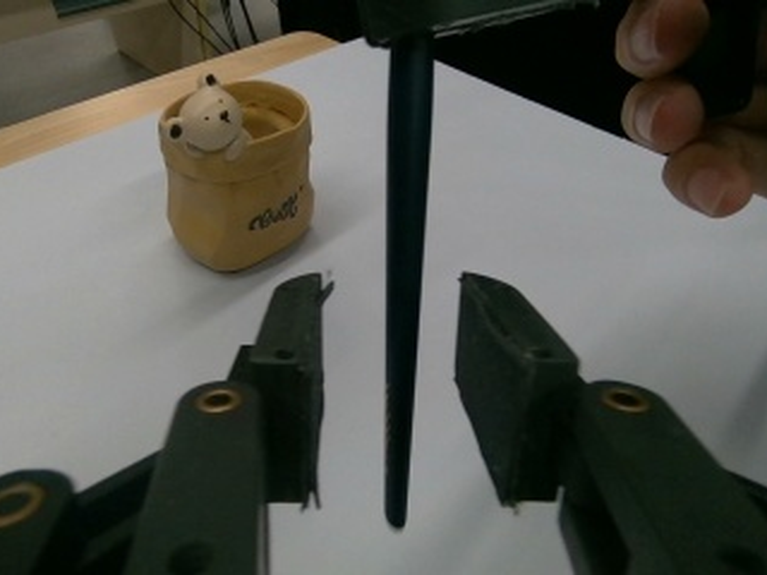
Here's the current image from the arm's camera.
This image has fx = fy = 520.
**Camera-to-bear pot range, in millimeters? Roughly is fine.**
248 millimetres, roughly.

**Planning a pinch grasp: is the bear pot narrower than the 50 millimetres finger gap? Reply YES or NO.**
NO

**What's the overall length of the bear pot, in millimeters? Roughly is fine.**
I'd put the bear pot at 104 millimetres.

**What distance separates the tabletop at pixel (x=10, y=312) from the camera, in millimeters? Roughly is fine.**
The tabletop sits about 268 millimetres away.

